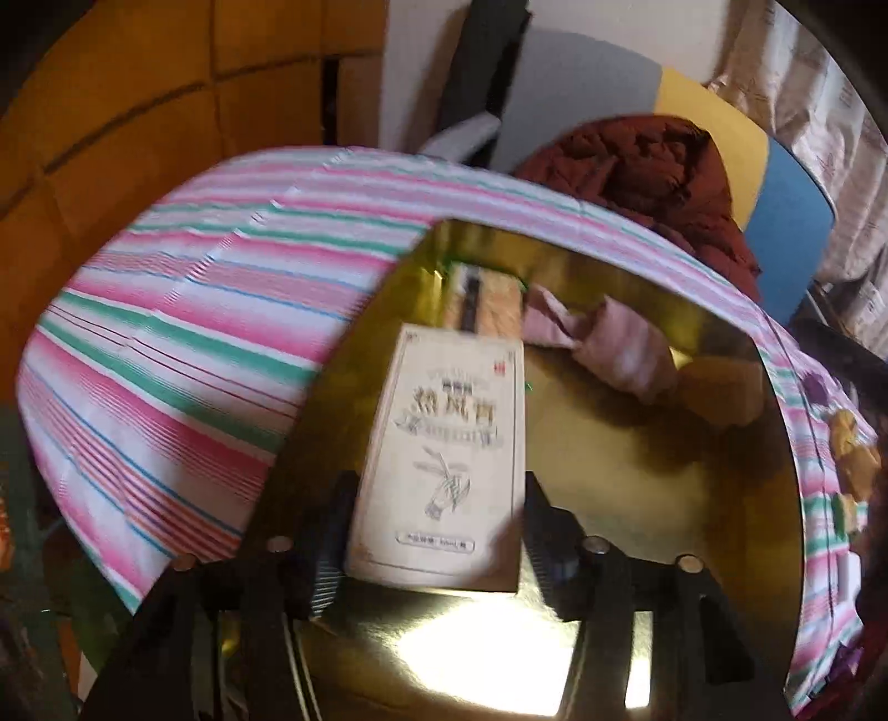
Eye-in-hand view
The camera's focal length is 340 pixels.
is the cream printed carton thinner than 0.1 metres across Yes
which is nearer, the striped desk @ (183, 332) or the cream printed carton cream printed carton
